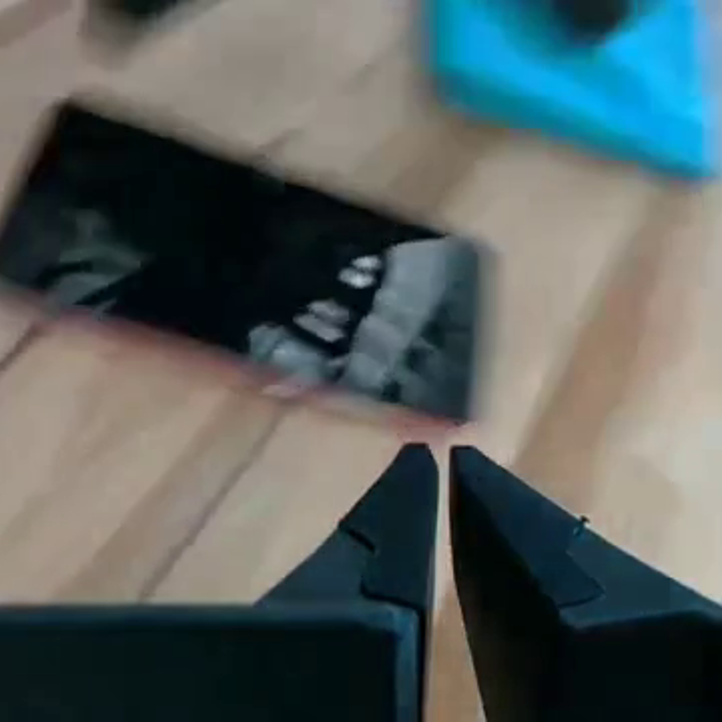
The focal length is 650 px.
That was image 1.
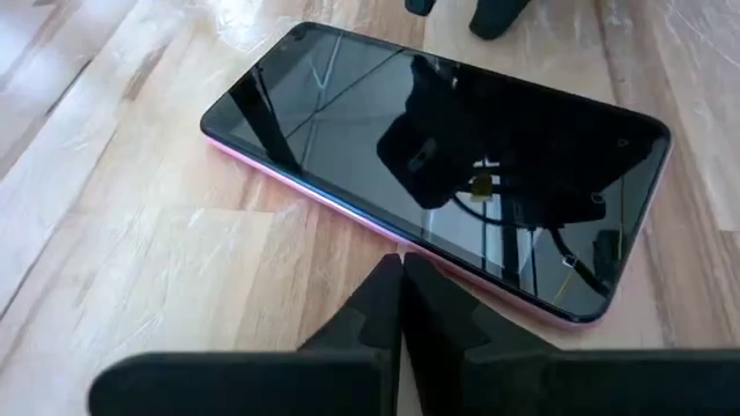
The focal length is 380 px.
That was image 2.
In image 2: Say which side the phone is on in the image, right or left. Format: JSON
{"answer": "right"}
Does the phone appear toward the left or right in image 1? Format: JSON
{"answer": "left"}
